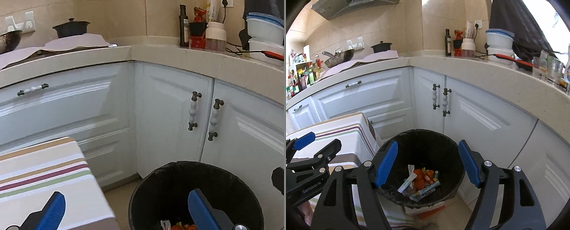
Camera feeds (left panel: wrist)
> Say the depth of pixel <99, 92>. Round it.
It's 72 cm away.
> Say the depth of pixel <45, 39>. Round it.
It's 96 cm away.
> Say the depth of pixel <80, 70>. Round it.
It's 64 cm away.
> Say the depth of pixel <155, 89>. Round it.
It's 67 cm away.
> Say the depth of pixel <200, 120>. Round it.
It's 51 cm away.
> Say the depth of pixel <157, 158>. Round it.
It's 77 cm away.
